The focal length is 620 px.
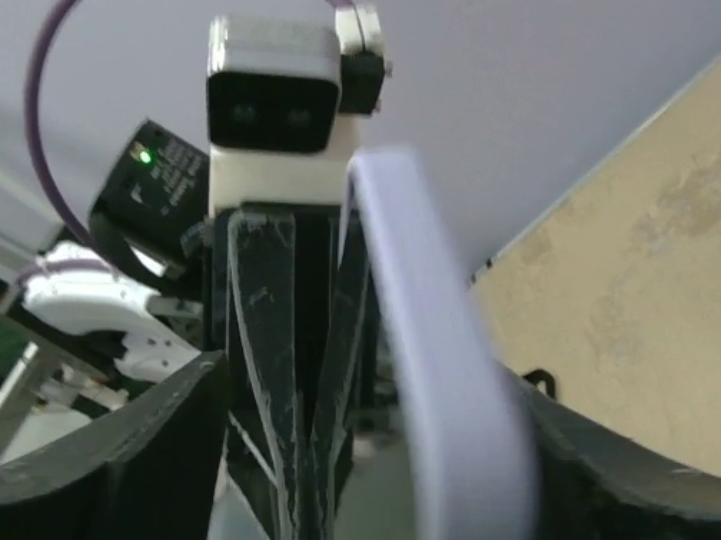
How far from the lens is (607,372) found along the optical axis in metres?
0.531

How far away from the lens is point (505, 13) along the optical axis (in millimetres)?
664

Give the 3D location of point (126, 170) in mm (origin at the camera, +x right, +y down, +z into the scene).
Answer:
(-103, -44, 273)

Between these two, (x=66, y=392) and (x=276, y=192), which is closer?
(x=276, y=192)

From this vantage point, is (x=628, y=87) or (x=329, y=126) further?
(x=628, y=87)

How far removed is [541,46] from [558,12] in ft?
0.123

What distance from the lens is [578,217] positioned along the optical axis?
677mm

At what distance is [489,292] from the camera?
738 mm

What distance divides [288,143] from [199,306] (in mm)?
159

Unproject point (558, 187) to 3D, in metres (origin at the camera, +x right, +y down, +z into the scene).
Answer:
(0.245, -0.102, 0.776)

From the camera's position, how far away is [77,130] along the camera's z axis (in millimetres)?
805

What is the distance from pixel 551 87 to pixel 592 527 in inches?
27.97

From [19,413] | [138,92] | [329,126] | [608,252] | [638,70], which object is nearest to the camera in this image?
[329,126]

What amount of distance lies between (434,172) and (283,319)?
599 mm

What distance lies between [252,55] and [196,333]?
211 millimetres

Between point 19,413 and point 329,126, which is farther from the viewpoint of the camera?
point 19,413

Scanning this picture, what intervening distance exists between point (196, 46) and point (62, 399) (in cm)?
85.4

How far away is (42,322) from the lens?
1.656 ft

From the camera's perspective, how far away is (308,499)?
0.582ft

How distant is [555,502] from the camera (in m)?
0.072

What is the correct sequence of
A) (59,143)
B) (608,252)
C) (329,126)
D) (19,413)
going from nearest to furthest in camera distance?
(329,126), (608,252), (59,143), (19,413)

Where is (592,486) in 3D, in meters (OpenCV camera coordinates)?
(0.028, 0.026, 0.075)

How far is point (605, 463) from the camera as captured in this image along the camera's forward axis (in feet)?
0.270
